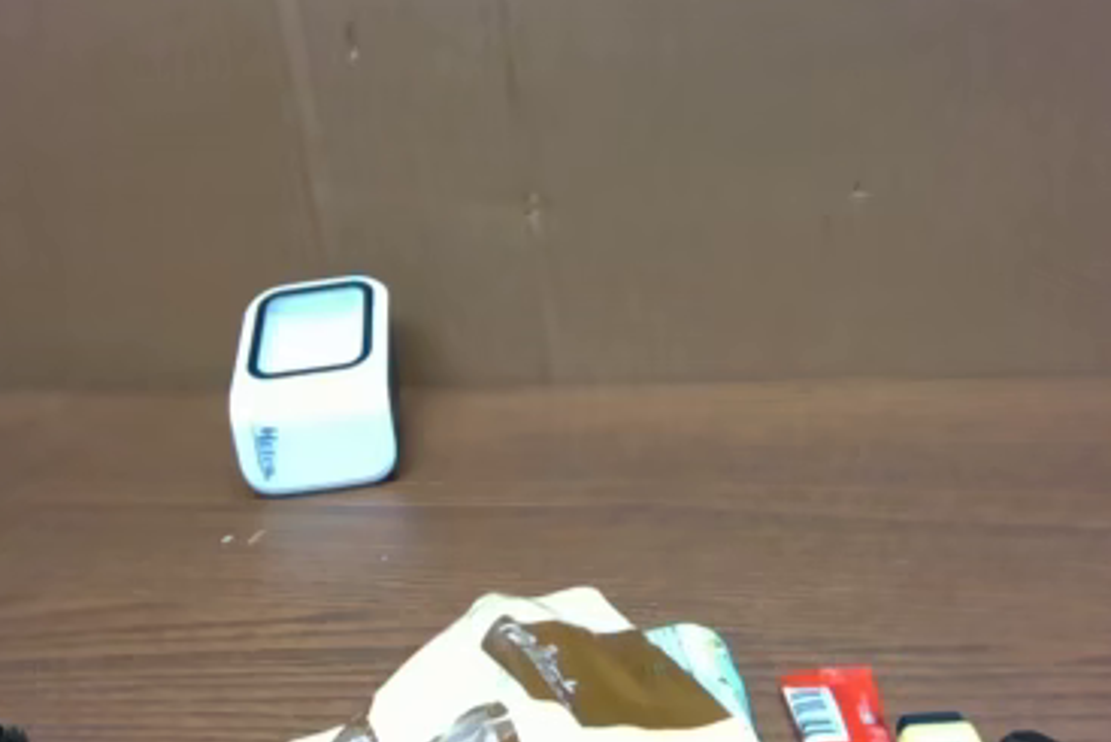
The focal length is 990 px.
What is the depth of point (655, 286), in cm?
61.6
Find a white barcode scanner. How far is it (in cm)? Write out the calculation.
Location: (316, 437)
Edge pixels: (232, 390), (390, 382)
Size in the image = sqrt((390 - 232)**2 + (390 - 382)**2) = 158 px
Real size ~ 8.9 cm
Depth = focal length * real size / size in the image = 990 * 8.9 / 158 = 55.8 cm
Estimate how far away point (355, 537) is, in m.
0.512
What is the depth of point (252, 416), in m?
0.544
